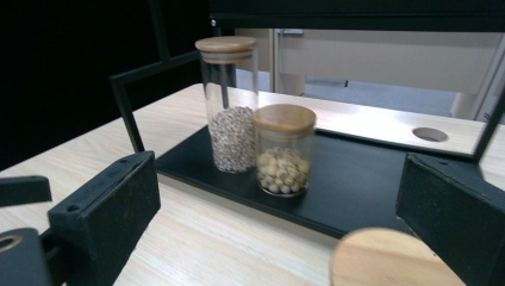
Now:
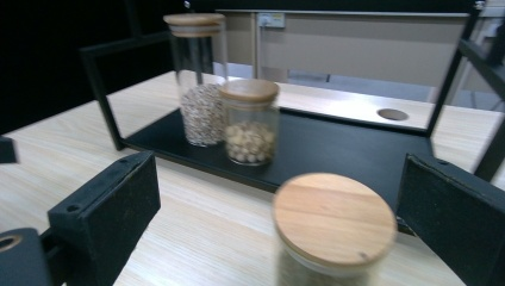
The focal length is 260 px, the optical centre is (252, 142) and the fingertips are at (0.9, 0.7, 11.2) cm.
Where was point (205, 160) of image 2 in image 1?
[236, 190]
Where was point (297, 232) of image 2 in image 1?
out of view
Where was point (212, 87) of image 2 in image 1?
[242, 111]
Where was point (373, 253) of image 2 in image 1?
out of view
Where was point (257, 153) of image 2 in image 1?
[292, 184]
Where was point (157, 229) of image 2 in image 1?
[190, 270]
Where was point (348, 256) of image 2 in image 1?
out of view
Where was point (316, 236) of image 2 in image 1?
out of view
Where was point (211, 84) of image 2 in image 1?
[240, 106]
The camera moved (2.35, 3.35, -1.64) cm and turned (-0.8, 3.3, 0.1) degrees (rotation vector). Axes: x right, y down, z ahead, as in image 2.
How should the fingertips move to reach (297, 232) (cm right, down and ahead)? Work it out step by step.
Same point in image 1: out of view, so can't triangulate
Depth by eye ≈ 15.7 cm
Right of the camera = (x − centre x) × depth ÷ focal length = (297 − 252) × 15.7 ÷ 260 = 2.7 cm
Down from the camera = (y − centre y) × depth ÷ focal length = (232 − 142) × 15.7 ÷ 260 = 5.4 cm
Offset = (right, down, depth) − fingertips = (2.7, 5.4, 15.7) − (0.9, 0.7, 11.2) = (1.8, 4.7, 4.5) cm
Between the fingers? no
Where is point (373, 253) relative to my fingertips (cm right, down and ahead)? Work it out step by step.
Same point in image 1: out of view, so can't triangulate
Depth by eye ≈ 14.5 cm
Right of the camera = (x − centre x) × depth ÷ focal length = (373 − 252) × 14.5 ÷ 260 = 6.7 cm
Down from the camera = (y − centre y) × depth ÷ focal length = (253 − 142) × 14.5 ÷ 260 = 6.2 cm
Offset = (right, down, depth) − fingertips = (6.7, 6.2, 14.5) − (0.9, 0.7, 11.2) = (5.8, 5.5, 3.3) cm
Between the fingers? no
